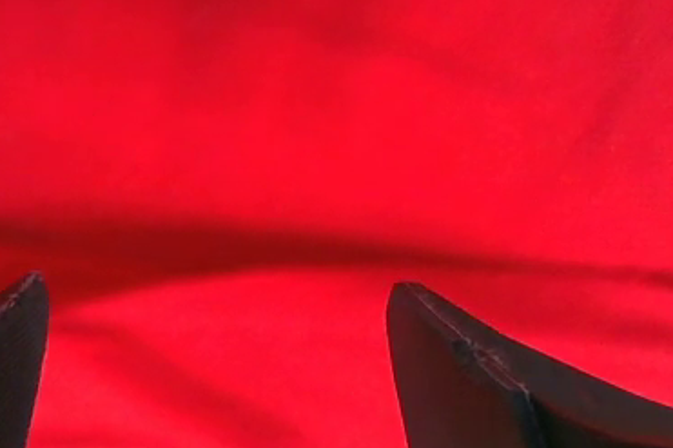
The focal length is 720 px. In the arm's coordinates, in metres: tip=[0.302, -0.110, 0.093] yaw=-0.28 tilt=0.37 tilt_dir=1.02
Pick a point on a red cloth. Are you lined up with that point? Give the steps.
Red cloth: pixel (240, 49)
Going straight down, the gripper lands at: (197, 135)
Offset right in the image ≈ 0.013 m
Offset up in the image ≈ 0.027 m
Image right, in the arm's axes = (cos(yaw), sin(yaw)) = (cos(-0.28), sin(-0.28)) = (0.961, -0.276)
Image up, in the arm's axes = (-sin(yaw), cos(yaw)) = (0.276, 0.961)
Move = offset right · image right + offset up · image up = 0.013 · (0.961, -0.276) + 0.027 · (0.276, 0.961) = (0.020, 0.022) m
Goal = tip + move = (0.302, -0.110) + (0.020, 0.022) = (0.322, -0.088) m
Length of the move = √(0.020² + 0.022²) = 0.030 m
Lined up (within 0.02 m)? 0.030 ≥ 0.02, so no
